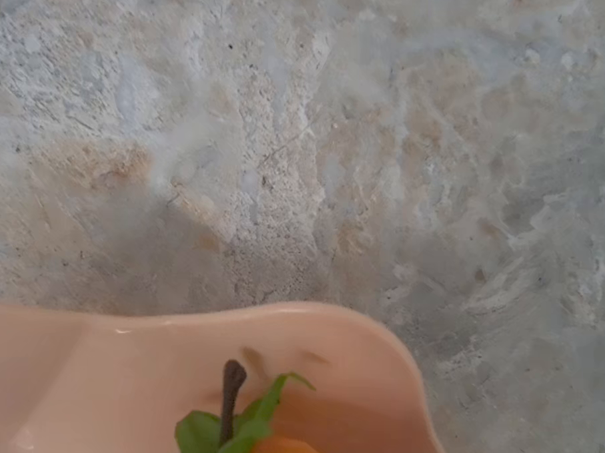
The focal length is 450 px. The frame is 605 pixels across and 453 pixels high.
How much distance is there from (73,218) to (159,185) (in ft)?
0.095

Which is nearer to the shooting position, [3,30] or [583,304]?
[3,30]

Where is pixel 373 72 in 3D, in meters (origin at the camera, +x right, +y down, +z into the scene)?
(0.026, -0.052, 0.173)

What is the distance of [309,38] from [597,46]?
121 millimetres

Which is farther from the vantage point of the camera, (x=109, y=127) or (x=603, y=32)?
(x=603, y=32)

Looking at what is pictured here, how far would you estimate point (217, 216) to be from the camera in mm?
155

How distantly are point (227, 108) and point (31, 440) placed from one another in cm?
11.2

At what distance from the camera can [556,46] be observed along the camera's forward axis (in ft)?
0.628

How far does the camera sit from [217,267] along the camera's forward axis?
15.3cm

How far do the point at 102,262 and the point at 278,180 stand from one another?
64 mm

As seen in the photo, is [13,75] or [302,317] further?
[13,75]

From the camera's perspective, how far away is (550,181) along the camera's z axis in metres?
0.185

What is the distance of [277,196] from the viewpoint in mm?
160

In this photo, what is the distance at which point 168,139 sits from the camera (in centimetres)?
15.4

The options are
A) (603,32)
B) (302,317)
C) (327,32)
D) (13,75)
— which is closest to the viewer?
(302,317)

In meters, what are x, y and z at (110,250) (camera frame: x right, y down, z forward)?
(-0.063, 0.008, 0.146)

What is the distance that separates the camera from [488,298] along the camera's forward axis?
6.83 inches

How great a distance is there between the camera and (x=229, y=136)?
0.159 metres

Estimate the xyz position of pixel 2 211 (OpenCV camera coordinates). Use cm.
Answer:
(-9.5, -0.4, 14.1)

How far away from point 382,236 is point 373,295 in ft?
0.067

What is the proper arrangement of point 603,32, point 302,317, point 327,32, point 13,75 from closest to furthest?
point 302,317 < point 13,75 < point 327,32 < point 603,32

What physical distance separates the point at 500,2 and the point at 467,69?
29 millimetres

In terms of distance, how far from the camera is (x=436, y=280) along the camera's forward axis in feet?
0.557
